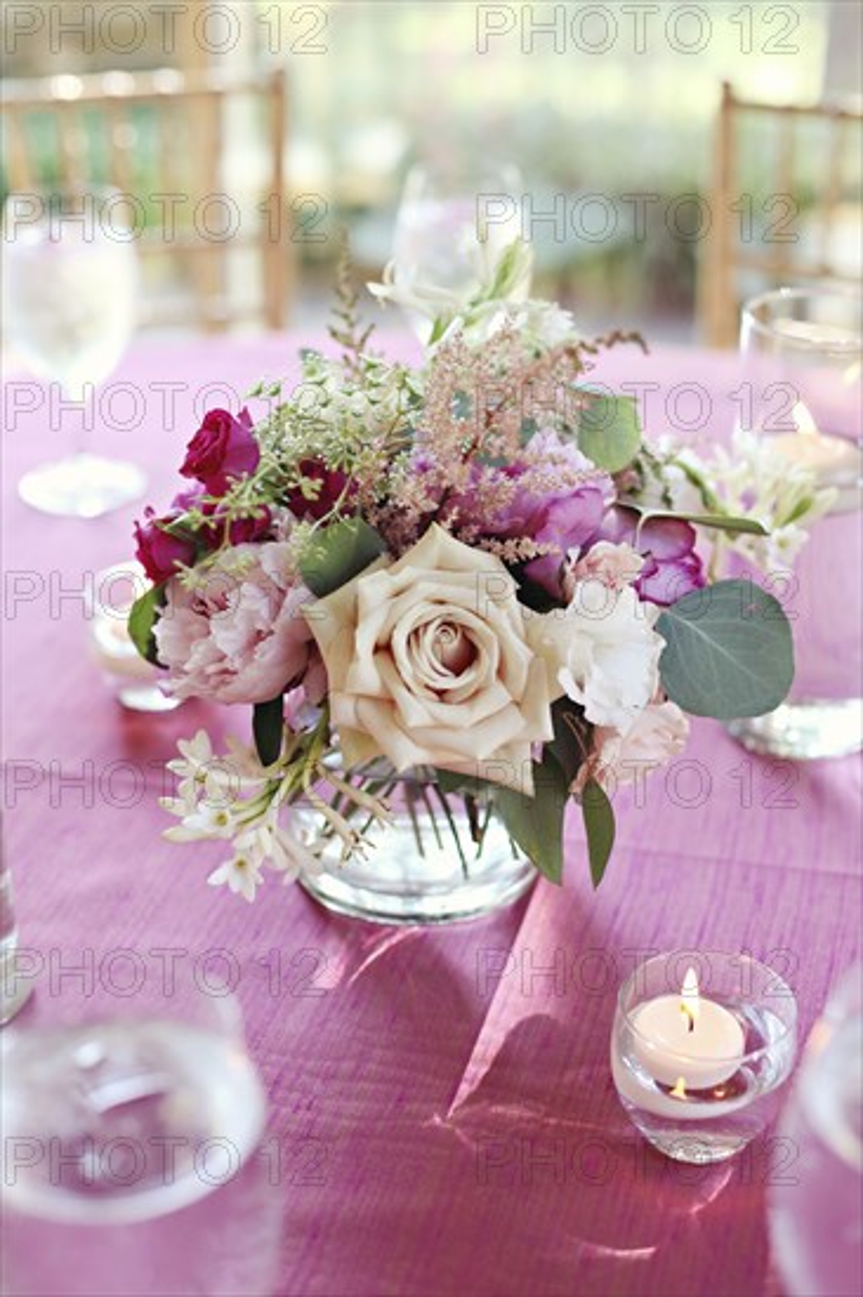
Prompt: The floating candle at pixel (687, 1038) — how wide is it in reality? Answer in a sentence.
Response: I'd estimate 4.2 cm.

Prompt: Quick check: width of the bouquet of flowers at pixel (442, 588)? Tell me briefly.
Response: 24.5 cm wide.

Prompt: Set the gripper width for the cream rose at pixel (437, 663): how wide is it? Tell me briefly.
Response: Roughly 9.6 cm.

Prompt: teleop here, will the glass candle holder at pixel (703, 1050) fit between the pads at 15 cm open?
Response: yes

